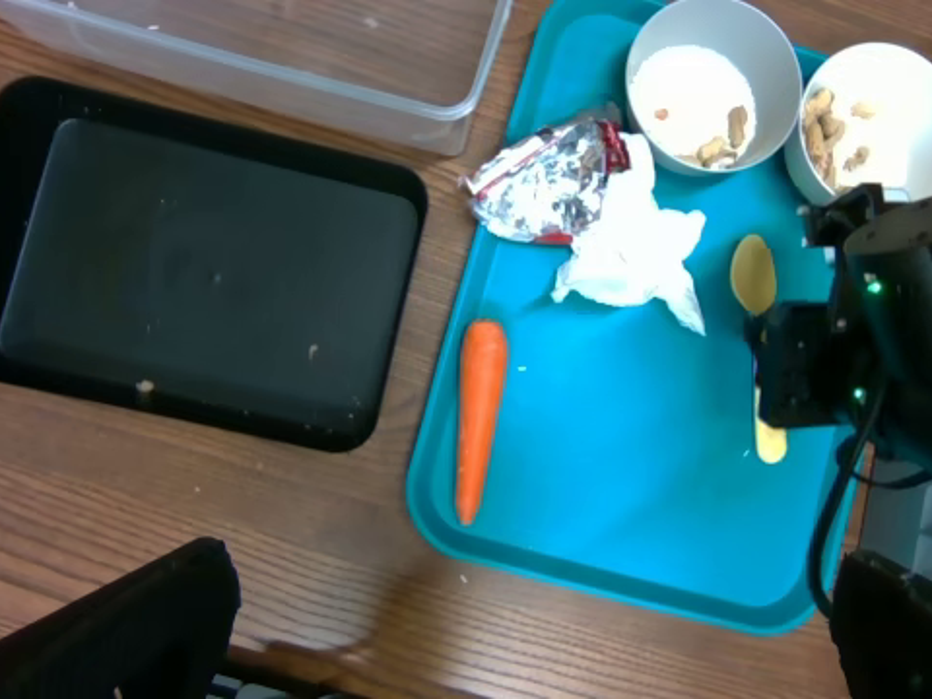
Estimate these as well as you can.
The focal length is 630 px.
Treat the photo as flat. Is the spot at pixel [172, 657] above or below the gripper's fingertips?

Below.

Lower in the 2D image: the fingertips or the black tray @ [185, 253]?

The fingertips.

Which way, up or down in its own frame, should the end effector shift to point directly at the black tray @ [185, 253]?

Down.

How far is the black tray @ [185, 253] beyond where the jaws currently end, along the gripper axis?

334 mm.

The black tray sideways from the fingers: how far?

235 mm to the left.

